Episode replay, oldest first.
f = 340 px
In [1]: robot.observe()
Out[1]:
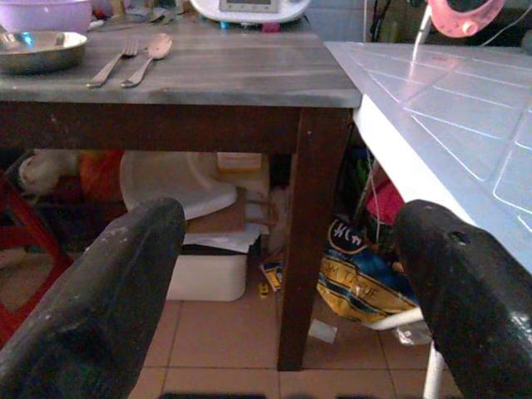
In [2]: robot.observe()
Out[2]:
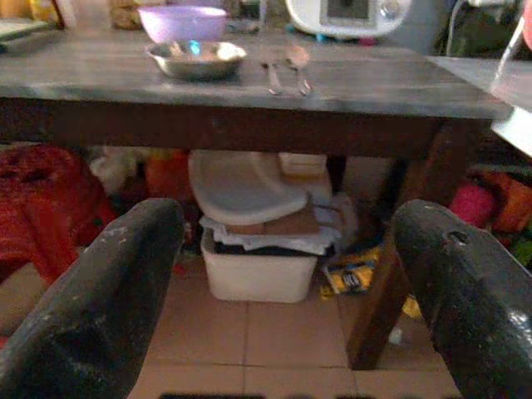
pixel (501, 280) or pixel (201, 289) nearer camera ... Pixel (501, 280)
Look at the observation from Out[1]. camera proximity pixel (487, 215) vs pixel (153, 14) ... Pixel (487, 215)
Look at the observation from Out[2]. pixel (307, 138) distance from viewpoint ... 469 mm
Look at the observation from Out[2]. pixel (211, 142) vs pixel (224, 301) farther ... Pixel (224, 301)
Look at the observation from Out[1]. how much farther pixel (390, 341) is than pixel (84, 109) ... 501 mm
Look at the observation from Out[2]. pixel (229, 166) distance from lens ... 1058 mm
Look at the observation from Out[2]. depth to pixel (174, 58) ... 486 mm
